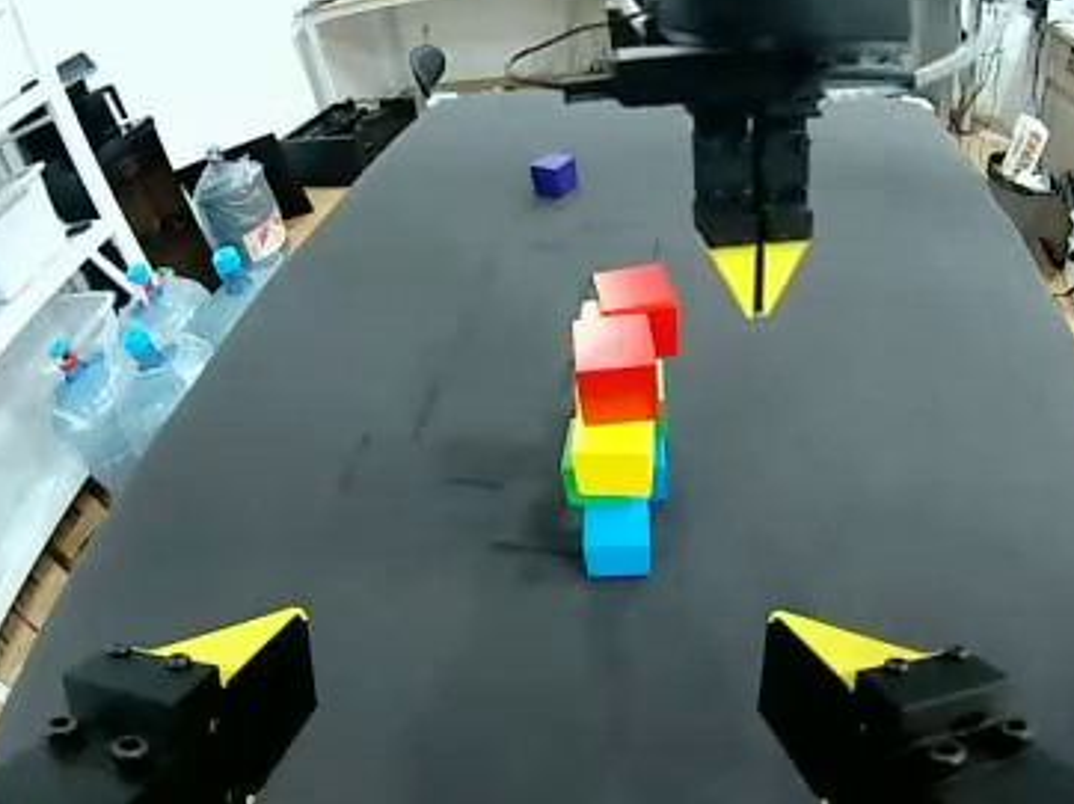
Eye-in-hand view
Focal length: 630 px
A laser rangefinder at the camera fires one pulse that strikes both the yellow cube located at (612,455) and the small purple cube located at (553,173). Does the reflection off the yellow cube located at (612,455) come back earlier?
yes
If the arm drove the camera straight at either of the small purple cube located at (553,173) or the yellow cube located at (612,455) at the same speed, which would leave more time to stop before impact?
the small purple cube
